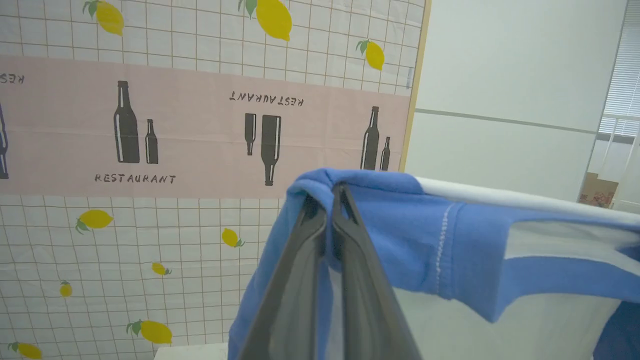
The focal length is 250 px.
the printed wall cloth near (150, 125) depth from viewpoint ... 44.5cm.
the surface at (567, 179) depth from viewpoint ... 79.1cm.
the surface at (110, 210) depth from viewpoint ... 47.0cm.
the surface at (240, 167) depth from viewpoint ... 50.6cm.
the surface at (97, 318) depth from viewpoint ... 52.4cm.
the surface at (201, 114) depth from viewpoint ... 46.3cm.
